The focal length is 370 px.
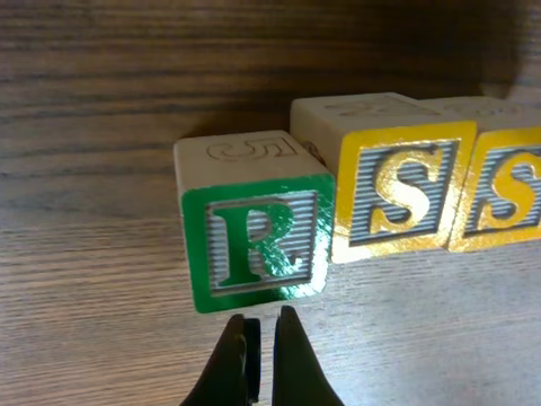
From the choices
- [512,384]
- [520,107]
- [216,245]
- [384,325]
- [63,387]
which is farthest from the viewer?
[512,384]

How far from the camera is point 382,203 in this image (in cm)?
7.8

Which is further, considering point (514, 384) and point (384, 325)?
point (514, 384)

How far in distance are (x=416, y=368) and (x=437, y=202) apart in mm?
111

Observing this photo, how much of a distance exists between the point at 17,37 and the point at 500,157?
4.16 inches

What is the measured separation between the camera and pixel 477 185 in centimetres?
8.3

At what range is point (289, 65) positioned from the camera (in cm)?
9.1

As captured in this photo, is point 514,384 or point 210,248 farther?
point 514,384

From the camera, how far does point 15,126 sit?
0.080m

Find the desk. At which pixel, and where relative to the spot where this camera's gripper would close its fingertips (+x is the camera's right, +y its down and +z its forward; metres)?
[61,113], offset (-0.043, -0.055, -0.014)

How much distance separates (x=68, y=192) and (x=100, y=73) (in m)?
0.031

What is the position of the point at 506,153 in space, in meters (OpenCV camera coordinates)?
(0.051, -0.011, 0.081)

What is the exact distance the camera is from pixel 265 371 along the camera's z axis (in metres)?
0.138

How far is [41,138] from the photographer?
8.3 cm

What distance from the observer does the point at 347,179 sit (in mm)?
73

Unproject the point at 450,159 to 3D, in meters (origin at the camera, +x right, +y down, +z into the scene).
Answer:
(0.037, -0.009, 0.078)

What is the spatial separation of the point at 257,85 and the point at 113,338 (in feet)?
0.291

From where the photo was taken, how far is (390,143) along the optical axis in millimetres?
72
